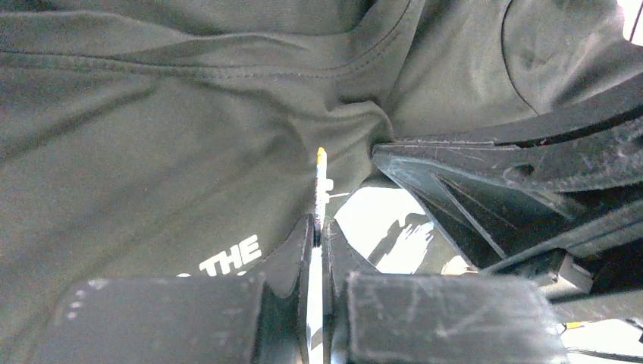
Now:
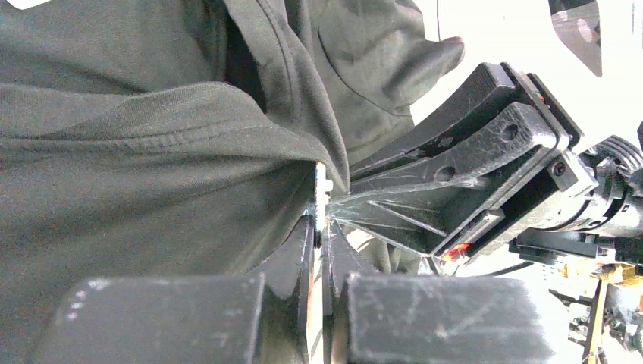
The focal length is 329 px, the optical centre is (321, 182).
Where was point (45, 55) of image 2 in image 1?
[214, 26]
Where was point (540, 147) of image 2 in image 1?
out of view
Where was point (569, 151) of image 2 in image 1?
out of view
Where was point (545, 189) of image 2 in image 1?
out of view
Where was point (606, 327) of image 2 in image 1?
out of view
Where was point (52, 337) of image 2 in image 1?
on the gripper
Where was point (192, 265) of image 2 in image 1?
hidden
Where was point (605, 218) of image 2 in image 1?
out of view
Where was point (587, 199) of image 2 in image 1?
out of view
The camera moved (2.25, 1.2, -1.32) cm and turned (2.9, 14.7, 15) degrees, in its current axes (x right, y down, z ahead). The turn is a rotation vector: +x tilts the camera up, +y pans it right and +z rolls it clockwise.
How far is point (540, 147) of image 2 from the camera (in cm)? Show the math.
Match in image 1: out of view, so can't triangulate
Estimated depth ≈ 13.3 cm
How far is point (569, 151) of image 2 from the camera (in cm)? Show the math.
Match in image 1: out of view, so can't triangulate
Estimated depth ≈ 13.9 cm
